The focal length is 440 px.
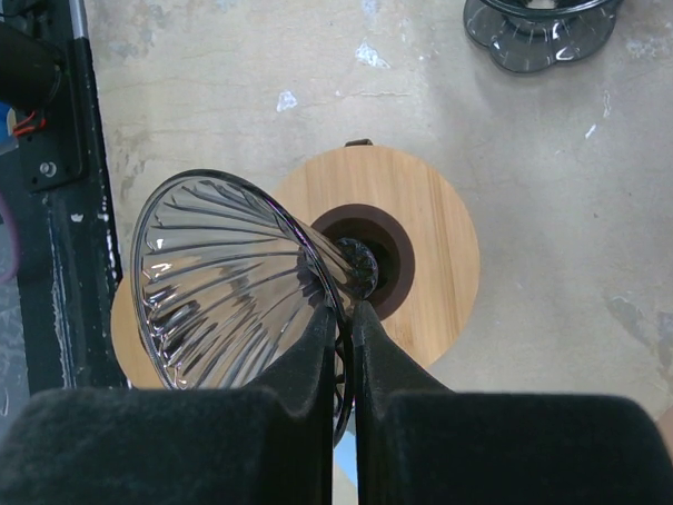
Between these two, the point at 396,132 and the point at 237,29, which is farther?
the point at 237,29

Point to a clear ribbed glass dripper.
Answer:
(225, 293)

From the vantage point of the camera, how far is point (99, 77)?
1.329ft

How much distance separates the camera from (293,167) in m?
0.336

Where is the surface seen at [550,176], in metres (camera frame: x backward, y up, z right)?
(-0.277, 0.049, 0.137)

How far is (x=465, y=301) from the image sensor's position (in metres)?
0.199

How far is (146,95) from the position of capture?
386mm

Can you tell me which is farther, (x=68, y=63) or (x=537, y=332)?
(x=68, y=63)

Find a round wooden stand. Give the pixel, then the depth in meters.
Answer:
(414, 253), 0.207 meters

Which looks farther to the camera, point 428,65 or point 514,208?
point 428,65

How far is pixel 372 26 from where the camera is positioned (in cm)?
32.2

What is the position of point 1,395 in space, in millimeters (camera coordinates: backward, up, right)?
(-413, -135, -316)

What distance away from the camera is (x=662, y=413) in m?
0.249

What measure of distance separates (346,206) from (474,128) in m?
0.131

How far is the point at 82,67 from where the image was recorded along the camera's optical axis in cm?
40.6

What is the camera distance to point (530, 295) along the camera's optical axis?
0.277 metres

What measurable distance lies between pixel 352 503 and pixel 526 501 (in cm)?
32.2

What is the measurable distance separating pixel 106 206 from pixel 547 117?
14.26 inches

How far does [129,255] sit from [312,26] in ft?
0.792
